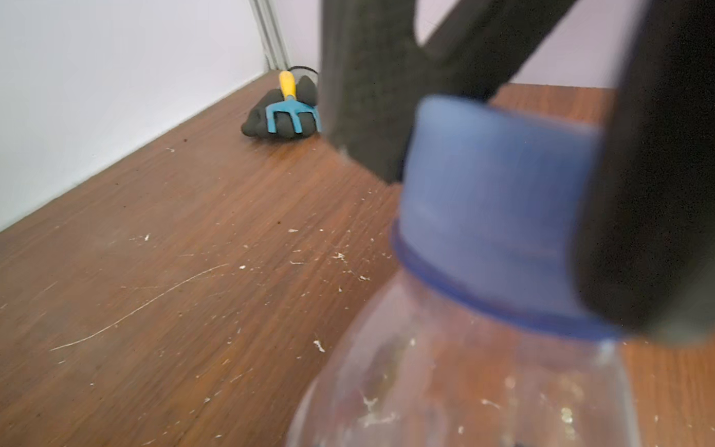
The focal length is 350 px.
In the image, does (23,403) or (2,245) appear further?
(2,245)

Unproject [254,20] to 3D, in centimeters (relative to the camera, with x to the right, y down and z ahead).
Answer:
(-18.5, -35.5, 72.9)

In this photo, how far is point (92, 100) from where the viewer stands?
54.8cm

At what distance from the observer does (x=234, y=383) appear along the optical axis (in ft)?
0.810

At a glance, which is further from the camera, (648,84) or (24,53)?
(24,53)

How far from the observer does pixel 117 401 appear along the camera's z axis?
0.850ft

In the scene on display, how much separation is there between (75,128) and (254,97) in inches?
9.73

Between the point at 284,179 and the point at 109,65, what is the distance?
1.043 feet

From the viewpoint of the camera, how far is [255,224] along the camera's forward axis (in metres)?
0.382

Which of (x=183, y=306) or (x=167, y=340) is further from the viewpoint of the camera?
(x=183, y=306)

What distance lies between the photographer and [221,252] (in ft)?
1.174

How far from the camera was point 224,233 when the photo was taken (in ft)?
1.239

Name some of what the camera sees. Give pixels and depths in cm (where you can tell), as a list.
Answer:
- blue cap [492,210]
- blue-and-yellow garden fork [283,108]: 51.6 cm
- clear bottle [448,403]

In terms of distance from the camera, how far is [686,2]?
21 mm

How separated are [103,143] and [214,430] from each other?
1.595 feet

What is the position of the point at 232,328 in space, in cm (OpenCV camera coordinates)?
(-9.5, 7.9, 28.4)

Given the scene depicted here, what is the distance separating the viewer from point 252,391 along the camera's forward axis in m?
0.240

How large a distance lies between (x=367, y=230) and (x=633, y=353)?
231mm
